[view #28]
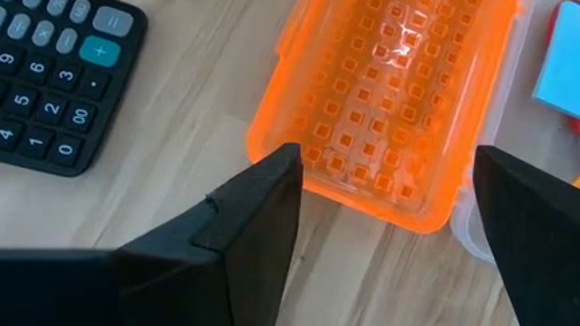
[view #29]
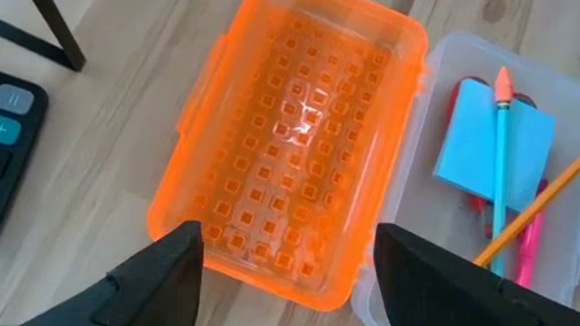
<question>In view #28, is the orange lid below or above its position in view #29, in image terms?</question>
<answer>above</answer>
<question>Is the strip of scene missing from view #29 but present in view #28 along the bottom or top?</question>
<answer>bottom</answer>
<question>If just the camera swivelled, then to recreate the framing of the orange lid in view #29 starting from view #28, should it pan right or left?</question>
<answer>right</answer>
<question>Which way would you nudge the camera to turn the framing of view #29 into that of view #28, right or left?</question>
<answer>left</answer>
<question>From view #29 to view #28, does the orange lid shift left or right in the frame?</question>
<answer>right</answer>
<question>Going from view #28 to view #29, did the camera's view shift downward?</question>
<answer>no</answer>
